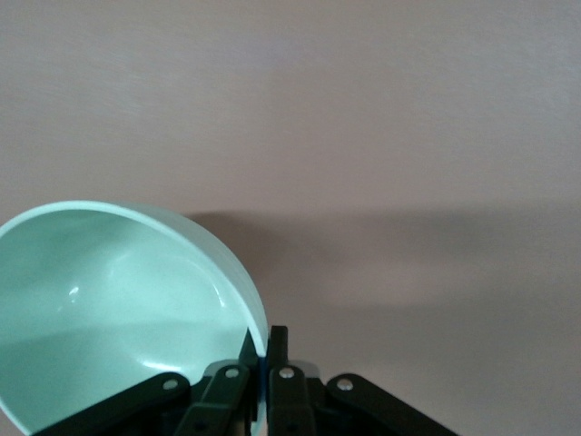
which is nearer, the bowl near 117,308 or the spot at pixel 277,216
The bowl near 117,308.
Camera-wise, the spot at pixel 465,167 or the spot at pixel 77,258, which is closer?
The spot at pixel 77,258.
closer one? the spot at pixel 379,403 / the spot at pixel 238,235
The spot at pixel 379,403.
Checking: how far is the spot at pixel 404,264 from my camera right now?
22.2cm.
